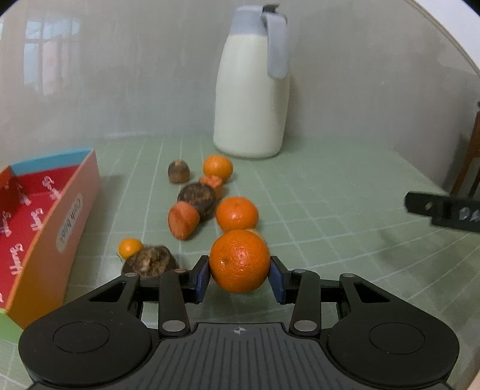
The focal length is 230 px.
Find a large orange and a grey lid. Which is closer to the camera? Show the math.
Large orange: pixel (239, 260), depth ≈ 12.8 cm
Grey lid: pixel (247, 22), depth ≈ 25.9 cm
Compare the depths: 12.8 < 25.9
Closer: large orange
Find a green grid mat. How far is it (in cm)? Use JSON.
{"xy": [330, 210], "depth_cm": 27.4}
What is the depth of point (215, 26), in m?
0.342
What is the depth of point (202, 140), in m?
0.445
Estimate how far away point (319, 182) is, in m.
0.334
